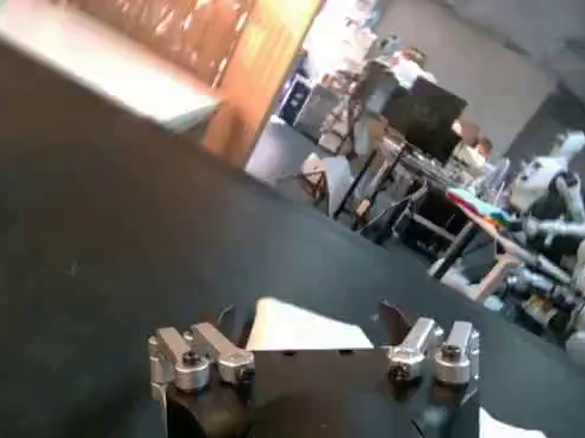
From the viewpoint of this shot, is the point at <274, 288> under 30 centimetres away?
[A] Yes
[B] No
B
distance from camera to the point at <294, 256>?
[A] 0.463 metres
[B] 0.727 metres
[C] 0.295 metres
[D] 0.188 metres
A
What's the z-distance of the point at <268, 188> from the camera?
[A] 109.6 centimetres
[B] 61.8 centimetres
B
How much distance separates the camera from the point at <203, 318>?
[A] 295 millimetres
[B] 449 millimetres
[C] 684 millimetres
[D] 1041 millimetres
A
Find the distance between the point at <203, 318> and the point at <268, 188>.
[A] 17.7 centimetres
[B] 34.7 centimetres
B
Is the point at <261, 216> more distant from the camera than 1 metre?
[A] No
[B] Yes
A
